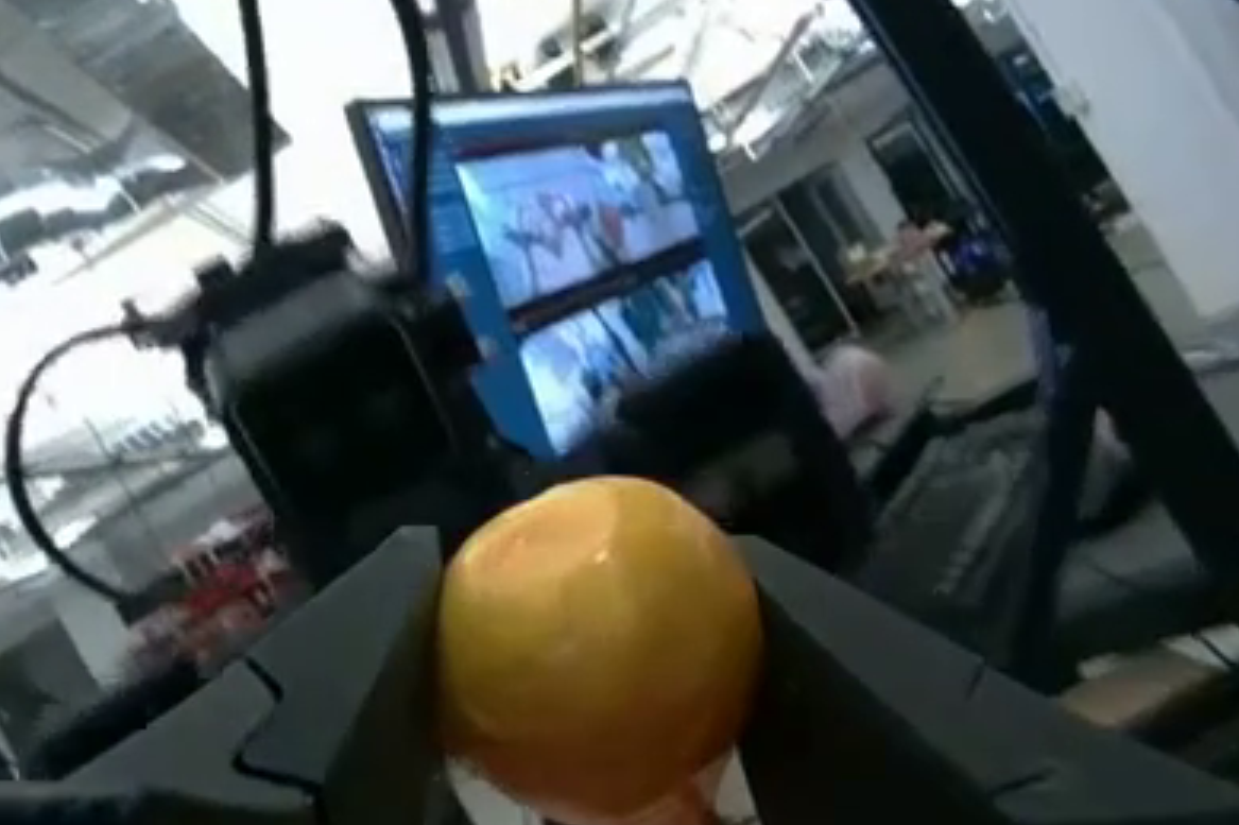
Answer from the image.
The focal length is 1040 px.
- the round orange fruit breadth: 0.029 meters
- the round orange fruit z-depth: 0.085 meters
